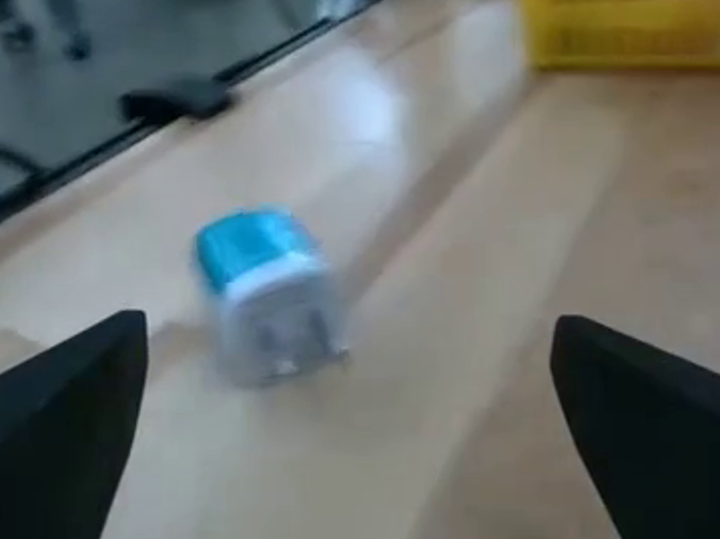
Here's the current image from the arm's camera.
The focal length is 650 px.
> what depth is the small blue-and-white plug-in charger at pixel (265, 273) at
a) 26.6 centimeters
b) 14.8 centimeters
b
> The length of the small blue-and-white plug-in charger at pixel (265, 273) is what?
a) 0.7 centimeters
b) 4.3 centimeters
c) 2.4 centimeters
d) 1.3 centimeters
b
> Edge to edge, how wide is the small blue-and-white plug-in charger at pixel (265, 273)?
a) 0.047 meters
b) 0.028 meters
b
